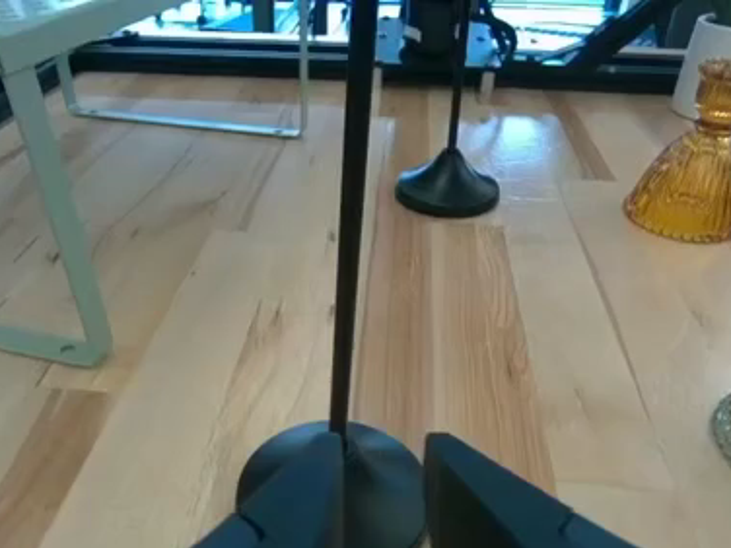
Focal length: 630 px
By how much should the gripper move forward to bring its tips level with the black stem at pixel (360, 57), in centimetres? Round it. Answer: 6 cm.
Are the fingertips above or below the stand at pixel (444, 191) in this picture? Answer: Below.
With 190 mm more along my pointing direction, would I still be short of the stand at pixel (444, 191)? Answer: Yes.
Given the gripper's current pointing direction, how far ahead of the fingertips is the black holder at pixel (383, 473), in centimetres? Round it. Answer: 10 cm.
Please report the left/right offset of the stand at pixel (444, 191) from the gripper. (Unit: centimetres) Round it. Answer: Right: 6 cm.
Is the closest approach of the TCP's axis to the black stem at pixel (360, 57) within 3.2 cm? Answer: No.
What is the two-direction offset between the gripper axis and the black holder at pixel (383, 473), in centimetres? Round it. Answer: Right: 1 cm; down: 6 cm.
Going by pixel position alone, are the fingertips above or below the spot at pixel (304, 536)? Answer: Above.
